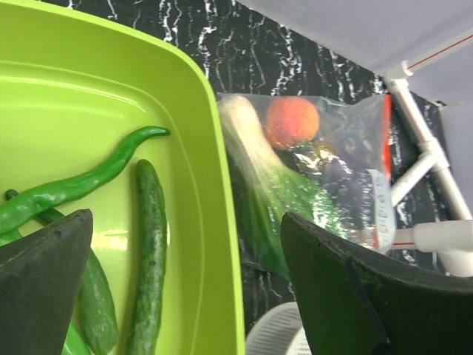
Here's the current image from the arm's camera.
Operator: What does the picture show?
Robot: Two black gripper fingers are over a lime-green tray holding long green vegetables, beside a clear bag with a leafy green stalk and a round orange item on a dark marbled surface.
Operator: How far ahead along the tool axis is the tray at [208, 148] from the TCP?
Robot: about 14.8 cm
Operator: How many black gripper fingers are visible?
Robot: Two
